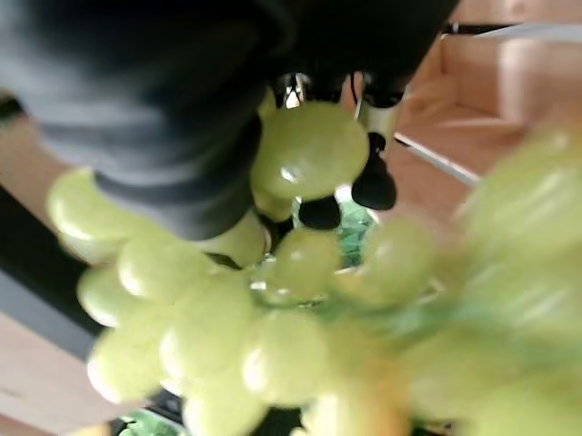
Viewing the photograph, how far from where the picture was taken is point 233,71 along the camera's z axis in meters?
0.055

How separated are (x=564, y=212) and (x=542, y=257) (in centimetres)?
1.2

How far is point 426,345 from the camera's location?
0.083 meters

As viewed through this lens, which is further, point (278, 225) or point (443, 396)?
point (278, 225)

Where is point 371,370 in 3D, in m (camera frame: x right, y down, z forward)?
(0.026, 0.039, 0.081)

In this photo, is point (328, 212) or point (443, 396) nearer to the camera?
point (443, 396)

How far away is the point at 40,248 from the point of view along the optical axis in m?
0.093

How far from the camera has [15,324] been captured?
4.23 inches

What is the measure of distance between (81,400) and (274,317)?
0.132 meters

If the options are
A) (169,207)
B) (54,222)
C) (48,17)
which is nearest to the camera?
(48,17)

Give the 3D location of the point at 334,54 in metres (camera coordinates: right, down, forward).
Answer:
(0.015, -0.048, 0.078)

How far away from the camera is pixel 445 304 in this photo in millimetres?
89

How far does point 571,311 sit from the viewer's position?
6.7 cm

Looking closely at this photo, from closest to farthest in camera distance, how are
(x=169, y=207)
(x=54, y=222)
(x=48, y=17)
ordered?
(x=48, y=17)
(x=169, y=207)
(x=54, y=222)

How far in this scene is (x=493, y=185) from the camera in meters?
0.089

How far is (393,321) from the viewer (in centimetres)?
9.3

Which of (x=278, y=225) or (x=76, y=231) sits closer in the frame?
(x=76, y=231)

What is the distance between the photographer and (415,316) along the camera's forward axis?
9.2 cm

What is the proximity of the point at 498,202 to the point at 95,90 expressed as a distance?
0.104 metres

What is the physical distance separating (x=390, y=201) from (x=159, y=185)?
0.093 meters

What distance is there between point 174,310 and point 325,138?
0.066 meters

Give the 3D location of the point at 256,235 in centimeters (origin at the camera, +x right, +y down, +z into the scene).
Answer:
(-0.6, 0.1, 8.3)
